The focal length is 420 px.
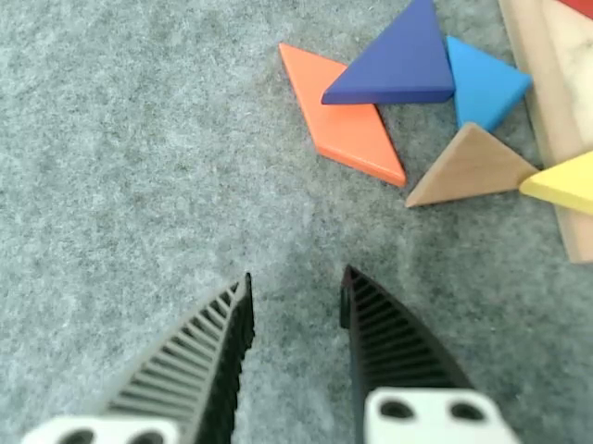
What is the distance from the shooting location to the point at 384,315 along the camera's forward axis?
0.101 meters

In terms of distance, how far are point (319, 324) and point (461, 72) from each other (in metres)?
0.096

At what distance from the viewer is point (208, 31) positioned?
16.3 cm

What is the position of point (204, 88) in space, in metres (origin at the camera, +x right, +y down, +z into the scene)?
(-0.031, -0.049, 0.160)

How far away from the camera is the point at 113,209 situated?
15.5cm

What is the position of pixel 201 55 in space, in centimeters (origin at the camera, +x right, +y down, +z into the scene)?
(-3.3, -6.3, 16.3)

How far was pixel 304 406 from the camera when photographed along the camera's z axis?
135 mm

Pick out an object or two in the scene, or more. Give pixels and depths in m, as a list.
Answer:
- orange parallelogram (342, 130): 0.147 m

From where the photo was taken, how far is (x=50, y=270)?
154mm

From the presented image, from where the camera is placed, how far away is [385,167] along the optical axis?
140mm

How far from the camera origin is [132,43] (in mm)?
168

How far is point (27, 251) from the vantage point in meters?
0.156

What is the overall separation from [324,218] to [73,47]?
0.125m

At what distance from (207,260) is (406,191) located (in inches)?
2.87

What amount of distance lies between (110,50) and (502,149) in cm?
14.9
